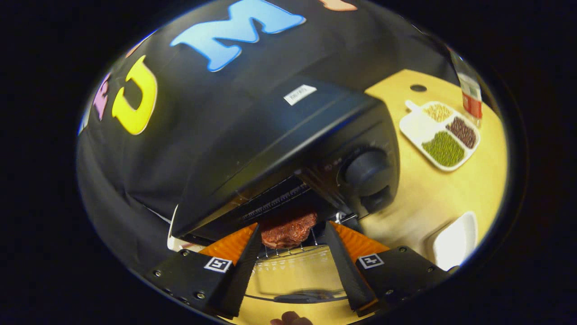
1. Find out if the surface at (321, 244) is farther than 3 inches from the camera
Yes.
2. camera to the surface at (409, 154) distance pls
Approximately 18.6 centimetres.
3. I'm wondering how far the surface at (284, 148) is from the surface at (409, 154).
Straight line: 23.7 centimetres.
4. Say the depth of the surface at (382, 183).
8.8 centimetres from the camera.
